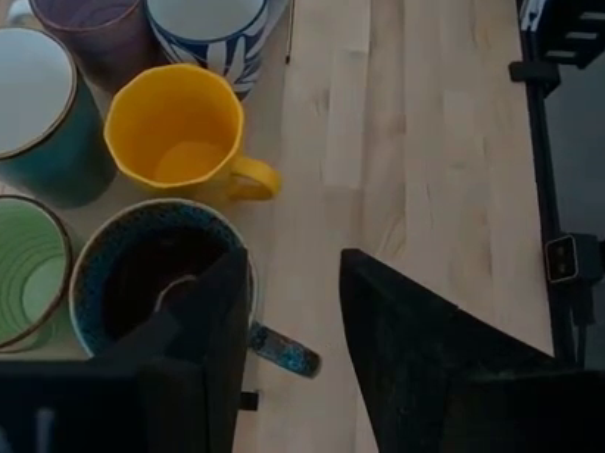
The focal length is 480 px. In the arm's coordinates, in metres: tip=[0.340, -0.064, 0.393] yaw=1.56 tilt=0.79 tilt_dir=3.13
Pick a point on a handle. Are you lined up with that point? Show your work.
Handle: pixel (249, 168)
Where the gripper would land if it went straight down: (270, 386)
Error right in the picture ~ -0.017 m
Error up in the picture ~ 0.118 m
Picture right, in the arm's axes = (cos(yaw), sin(yaw)) = (cos(1.56), sin(1.56)) = (0.011, 1.000)
Picture up, in the arm's axes = (-sin(yaw), cos(yaw)) = (-1.000, 0.011)
Move = error right * picture right + error up * picture up = -0.017 * (0.011, 1.000) + 0.118 * (-1.000, 0.011) = (-0.118, -0.016) m
Goal = tip + move = (0.340, -0.064) + (-0.118, -0.016) = (0.222, -0.080) m
Length of the move = sqrt((-0.118)**2 + (-0.016)**2) = 0.119 m
Lined up (within 0.02 m)? 0.119 >= 0.02, so no
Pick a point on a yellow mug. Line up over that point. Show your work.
Yellow mug: pixel (174, 127)
Where the gripper would land if it went straight down: (270, 386)
Error right in the picture ~ -0.076 m
Error up in the picture ~ 0.174 m
Picture right, in the arm's axes = (cos(yaw), sin(yaw)) = (cos(1.56), sin(1.56)) = (0.011, 1.000)
Picture up, in the arm's axes = (-sin(yaw), cos(yaw)) = (-1.000, 0.011)
Move = error right * picture right + error up * picture up = -0.076 * (0.011, 1.000) + 0.174 * (-1.000, 0.011) = (-0.175, -0.074) m
Goal = tip + move = (0.340, -0.064) + (-0.175, -0.074) = (0.165, -0.138) m
Length of the move = sqrt((-0.175)**2 + (-0.074)**2) = 0.190 m
Lined up before moving (within 0.02 m)? 0.190 >= 0.02, so no
